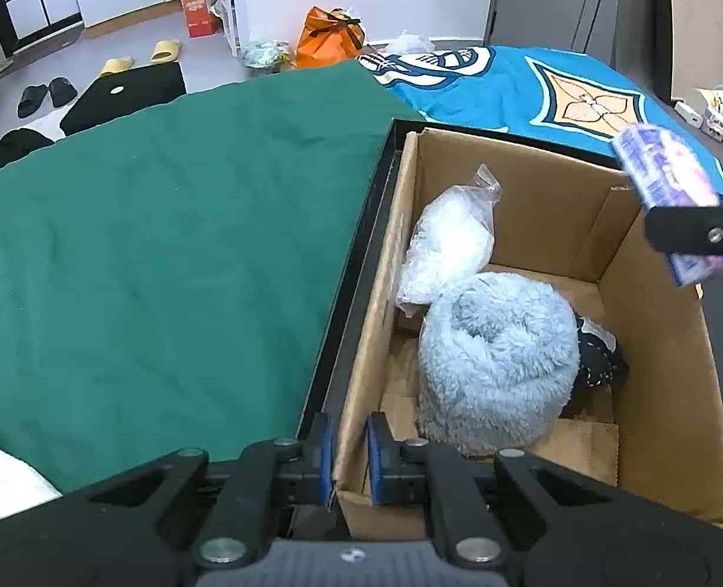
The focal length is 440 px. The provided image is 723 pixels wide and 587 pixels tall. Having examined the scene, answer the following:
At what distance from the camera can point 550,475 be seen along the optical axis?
82 millimetres

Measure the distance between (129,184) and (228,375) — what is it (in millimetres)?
233

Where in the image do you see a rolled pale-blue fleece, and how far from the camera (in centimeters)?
(498, 354), 17.6 centimeters

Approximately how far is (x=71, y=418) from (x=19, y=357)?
0.082 m

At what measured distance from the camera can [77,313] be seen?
0.914 feet

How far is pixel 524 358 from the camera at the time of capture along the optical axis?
172 millimetres

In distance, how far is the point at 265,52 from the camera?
45.54 inches

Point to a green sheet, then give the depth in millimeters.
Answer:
[152,220], 334 millimeters

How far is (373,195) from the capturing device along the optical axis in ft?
1.022

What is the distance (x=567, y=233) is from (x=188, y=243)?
0.896ft

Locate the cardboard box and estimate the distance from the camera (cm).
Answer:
[655,348], 19.1 cm

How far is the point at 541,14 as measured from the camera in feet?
3.833

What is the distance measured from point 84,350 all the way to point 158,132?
259mm

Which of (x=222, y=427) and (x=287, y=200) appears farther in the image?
(x=287, y=200)

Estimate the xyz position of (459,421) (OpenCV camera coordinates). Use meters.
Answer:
(0.042, 0.055, 0.179)

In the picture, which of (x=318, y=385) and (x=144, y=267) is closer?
(x=318, y=385)

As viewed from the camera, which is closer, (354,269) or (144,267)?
(354,269)

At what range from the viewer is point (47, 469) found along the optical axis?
20.5 cm

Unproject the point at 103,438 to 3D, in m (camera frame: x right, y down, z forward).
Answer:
(-0.158, 0.087, 0.223)

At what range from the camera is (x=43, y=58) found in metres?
1.769

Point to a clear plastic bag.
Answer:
[444,244]
